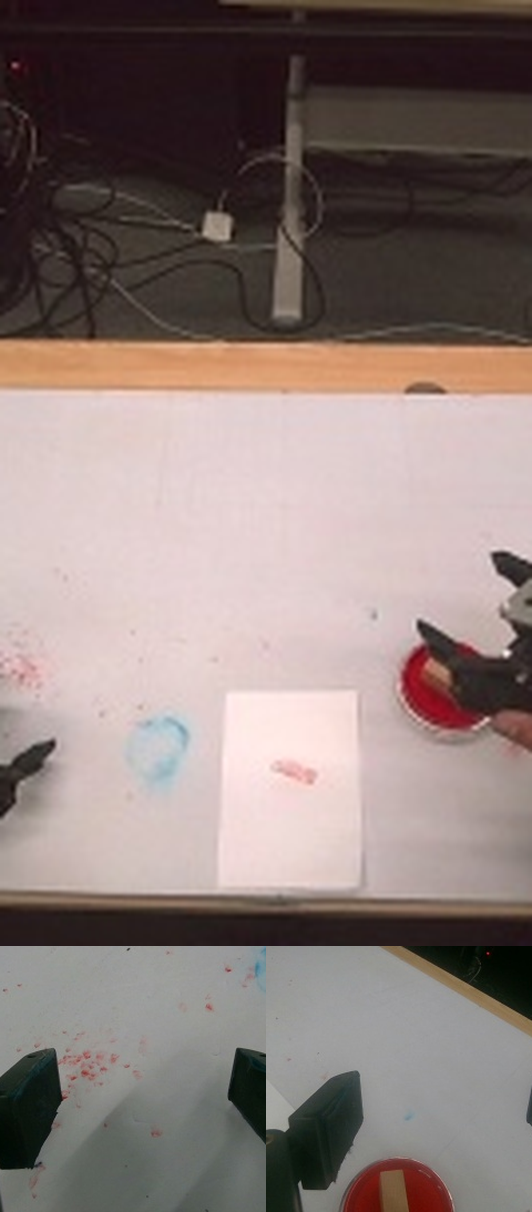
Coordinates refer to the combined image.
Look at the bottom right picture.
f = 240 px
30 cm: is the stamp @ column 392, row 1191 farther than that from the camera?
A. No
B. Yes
A
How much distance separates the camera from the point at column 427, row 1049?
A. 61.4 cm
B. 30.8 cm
B
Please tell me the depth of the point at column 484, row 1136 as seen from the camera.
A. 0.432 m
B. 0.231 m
B
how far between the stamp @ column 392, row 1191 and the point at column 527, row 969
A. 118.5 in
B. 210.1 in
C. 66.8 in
C
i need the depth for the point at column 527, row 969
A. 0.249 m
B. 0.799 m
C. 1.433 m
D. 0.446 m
C
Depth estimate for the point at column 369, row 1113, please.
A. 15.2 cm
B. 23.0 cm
B
